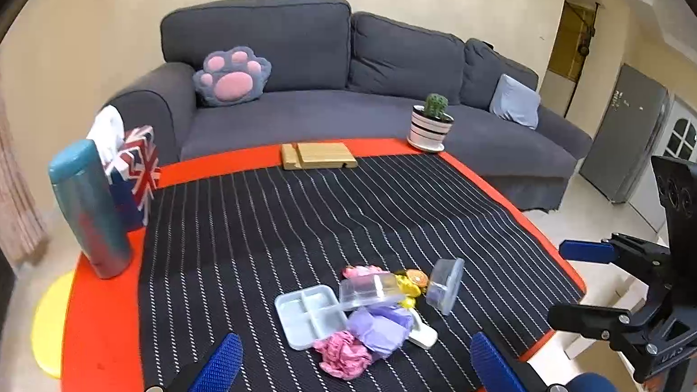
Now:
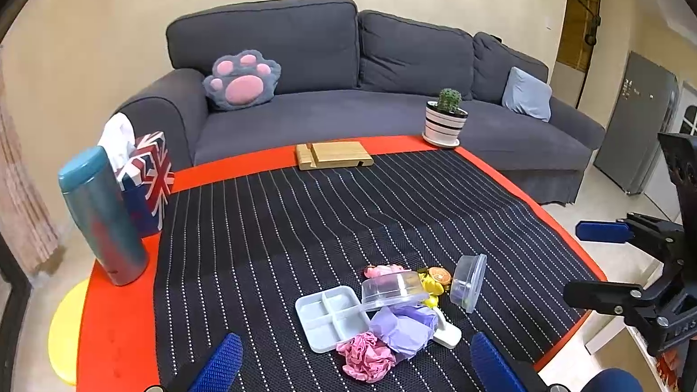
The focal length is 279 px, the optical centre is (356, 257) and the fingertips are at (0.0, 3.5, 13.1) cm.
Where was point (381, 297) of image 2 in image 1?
[359, 297]
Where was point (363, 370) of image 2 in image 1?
[340, 367]
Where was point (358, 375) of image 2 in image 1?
[335, 372]
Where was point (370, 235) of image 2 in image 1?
[350, 236]
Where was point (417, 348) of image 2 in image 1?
[393, 347]
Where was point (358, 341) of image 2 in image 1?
[336, 339]
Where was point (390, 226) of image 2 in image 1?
[370, 229]
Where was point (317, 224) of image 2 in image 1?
[299, 224]
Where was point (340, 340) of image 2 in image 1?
[318, 338]
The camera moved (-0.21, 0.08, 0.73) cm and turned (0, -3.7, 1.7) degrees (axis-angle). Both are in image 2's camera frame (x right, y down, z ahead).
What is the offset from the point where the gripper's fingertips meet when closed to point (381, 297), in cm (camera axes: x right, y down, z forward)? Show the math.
Match in image 1: (359, 297)
Lens distortion: small
Corrected for the turn = (359, 297) rotated by (0, 3.7, -1.7) degrees = (378, 297)
Shift in x = 378 - 381 = -3 px, too small to triangulate
Estimated depth: about 22.7 cm
Right of the camera = (x - centre x) * depth / focal length = (381 - 356) * 22.7 / 279 = 2.0 cm
Down from the camera = (y - centre y) * depth / focal length = (297 - 257) * 22.7 / 279 = 3.3 cm
Offset = (right, down, depth) - fingertips = (2.0, 3.3, 22.7) - (0.0, 3.5, 13.1) = (2.0, -0.2, 9.6) cm
Between the fingers? no
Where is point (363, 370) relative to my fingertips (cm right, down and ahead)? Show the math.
Match in image 1: (340, 367)
Lens distortion: small
Corrected for the turn = (340, 367) rotated by (0, 3.7, -1.7) degrees = (361, 367)
Shift in y = 367 - 370 = -3 px, too small to triangulate
Estimated depth: about 20.6 cm
Right of the camera: about 0.6 cm
Down from the camera: about 8.9 cm
Offset = (right, down, depth) - fingertips = (0.6, 8.9, 20.6) - (0.0, 3.5, 13.1) = (0.6, 5.4, 7.5) cm
Between the fingers? no
